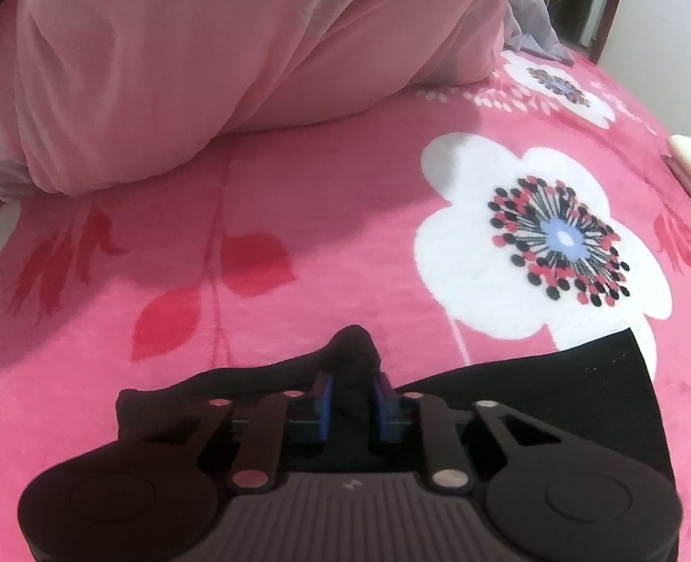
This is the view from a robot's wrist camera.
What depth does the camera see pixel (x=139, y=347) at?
roughly 6.7 inches
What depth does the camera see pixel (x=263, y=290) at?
roughly 7.6 inches
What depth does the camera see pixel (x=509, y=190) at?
roughly 9.7 inches
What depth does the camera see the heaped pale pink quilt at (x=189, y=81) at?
roughly 5.3 inches
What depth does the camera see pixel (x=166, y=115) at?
roughly 6.1 inches
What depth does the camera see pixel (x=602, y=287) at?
roughly 7.8 inches
